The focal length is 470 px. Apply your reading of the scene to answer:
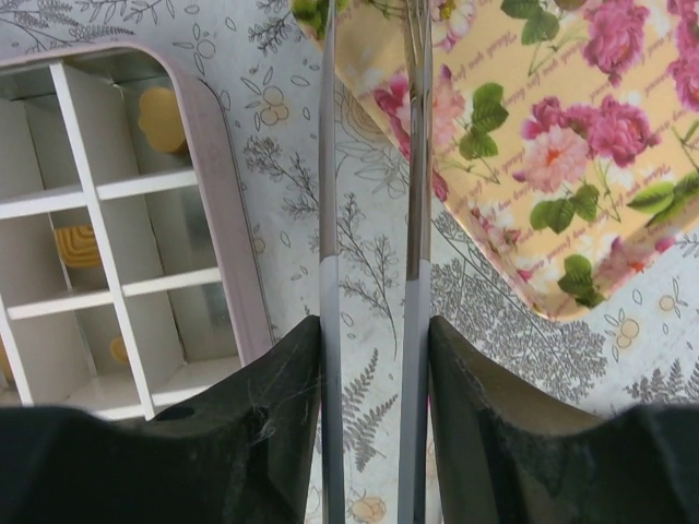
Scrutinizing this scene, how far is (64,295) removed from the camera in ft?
0.652

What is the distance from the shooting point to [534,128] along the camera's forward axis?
225mm

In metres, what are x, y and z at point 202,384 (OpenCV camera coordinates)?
(-0.061, 0.051, 0.200)

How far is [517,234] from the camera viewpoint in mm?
235

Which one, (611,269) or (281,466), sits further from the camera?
(611,269)

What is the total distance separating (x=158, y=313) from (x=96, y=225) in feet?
0.177

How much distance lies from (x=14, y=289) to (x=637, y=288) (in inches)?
11.50

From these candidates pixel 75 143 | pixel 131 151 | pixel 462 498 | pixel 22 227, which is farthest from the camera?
pixel 131 151

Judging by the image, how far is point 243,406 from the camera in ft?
0.261

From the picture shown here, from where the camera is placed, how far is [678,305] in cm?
24.5

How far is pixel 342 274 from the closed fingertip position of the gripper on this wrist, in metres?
0.095

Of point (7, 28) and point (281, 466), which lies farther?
point (7, 28)

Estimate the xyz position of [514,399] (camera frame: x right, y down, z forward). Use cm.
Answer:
(2.8, 2.4, 7.9)

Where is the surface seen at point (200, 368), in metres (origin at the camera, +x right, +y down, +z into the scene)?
(-0.070, 0.050, 0.227)

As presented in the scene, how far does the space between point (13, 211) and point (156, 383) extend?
3.39 inches

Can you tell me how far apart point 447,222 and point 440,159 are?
1.23 inches

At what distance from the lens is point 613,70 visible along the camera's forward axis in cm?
22.0

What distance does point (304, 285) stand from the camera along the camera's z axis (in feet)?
0.796

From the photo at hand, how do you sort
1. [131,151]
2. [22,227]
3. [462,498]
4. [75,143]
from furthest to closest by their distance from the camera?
1. [131,151]
2. [22,227]
3. [75,143]
4. [462,498]

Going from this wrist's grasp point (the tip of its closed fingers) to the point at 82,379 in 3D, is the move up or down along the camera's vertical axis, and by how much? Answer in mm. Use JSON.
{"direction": "down", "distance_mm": 36}

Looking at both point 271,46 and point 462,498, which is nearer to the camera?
point 462,498

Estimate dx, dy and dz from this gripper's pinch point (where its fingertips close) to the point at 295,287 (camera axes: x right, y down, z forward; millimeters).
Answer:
(-35, -7, 94)

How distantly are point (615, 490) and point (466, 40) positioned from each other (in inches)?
8.74

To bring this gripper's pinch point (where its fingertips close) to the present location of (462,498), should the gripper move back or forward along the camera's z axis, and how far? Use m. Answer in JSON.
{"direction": "back", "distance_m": 0.067}

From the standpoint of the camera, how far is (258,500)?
69 millimetres

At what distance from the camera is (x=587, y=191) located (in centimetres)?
23.1

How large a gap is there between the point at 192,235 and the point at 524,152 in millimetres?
167
